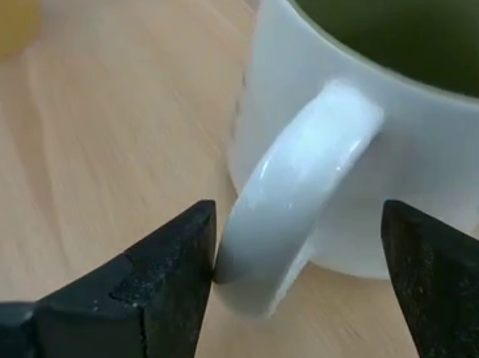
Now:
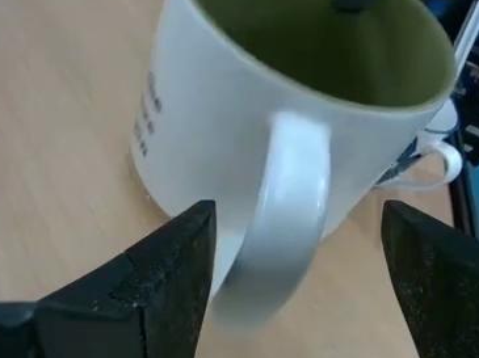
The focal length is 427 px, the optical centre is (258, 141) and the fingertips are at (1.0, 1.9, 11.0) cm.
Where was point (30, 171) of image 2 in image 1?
[148, 186]
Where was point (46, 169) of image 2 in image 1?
[162, 184]
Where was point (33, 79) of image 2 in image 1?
[146, 100]
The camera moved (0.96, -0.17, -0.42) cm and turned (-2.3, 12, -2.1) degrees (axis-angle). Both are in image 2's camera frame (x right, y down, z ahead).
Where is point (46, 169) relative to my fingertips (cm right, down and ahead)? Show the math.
Match in image 1: (162, 184)
Lens distortion: small, but there's too little parallax to triangulate reliably
Estimated depth: about 17.9 cm
Right of the camera = (x - centre x) * depth / focal length = (46 - 258) * 17.9 / 427 = -8.9 cm
Down from the camera = (y - centre y) * depth / focal length = (169 - 141) * 17.9 / 427 = 1.2 cm
Offset = (right, down, depth) - fingertips = (-8.9, 1.2, 17.9) - (1.0, 1.9, 11.0) = (-9.9, -0.7, 6.9) cm
Would the fingertips close on that exact spot? no
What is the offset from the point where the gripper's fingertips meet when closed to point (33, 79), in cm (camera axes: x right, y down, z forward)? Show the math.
Match in image 1: (146, 100)
Lens distortion: small, but there's too little parallax to triangulate reliably
Estimated depth: about 20.4 cm
Right of the camera: about -10.9 cm
Down from the camera: about -3.0 cm
Offset = (right, down, depth) - fingertips = (-10.9, -3.0, 20.4) - (1.0, 1.9, 11.0) = (-11.9, -4.9, 9.4) cm
Would the fingertips close on that exact spot? no
